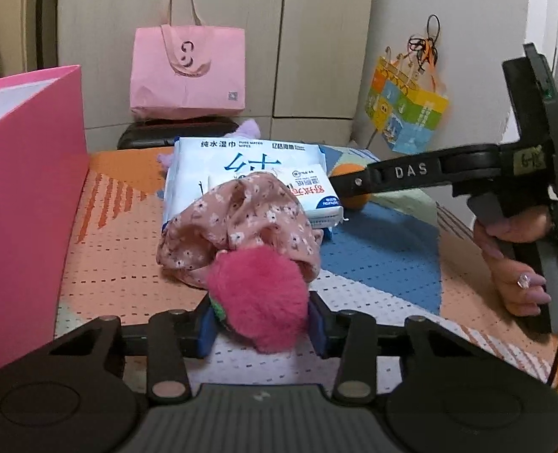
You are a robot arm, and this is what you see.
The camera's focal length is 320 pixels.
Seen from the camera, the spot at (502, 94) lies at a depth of 21.5 inches.
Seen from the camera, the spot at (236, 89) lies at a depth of 31.3 inches.
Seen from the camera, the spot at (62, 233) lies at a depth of 6.9 inches.
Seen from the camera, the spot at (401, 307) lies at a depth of 7.2 inches.
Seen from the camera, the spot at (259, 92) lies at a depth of 38.4 inches.
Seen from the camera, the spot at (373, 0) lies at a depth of 36.5 inches.
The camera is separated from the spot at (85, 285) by 6.4 inches.
